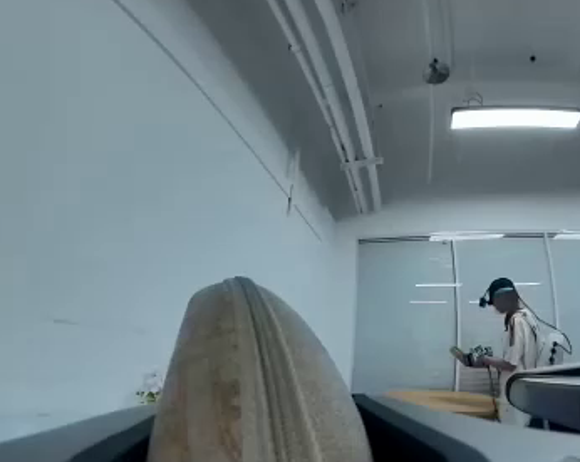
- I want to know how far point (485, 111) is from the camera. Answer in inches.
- 64.7 in
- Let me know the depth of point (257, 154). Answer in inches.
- 58.9 in
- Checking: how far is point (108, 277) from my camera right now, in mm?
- 620 mm
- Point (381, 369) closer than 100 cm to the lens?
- no
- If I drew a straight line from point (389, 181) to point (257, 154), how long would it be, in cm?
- 207.8 cm
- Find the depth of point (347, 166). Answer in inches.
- 88.7 in
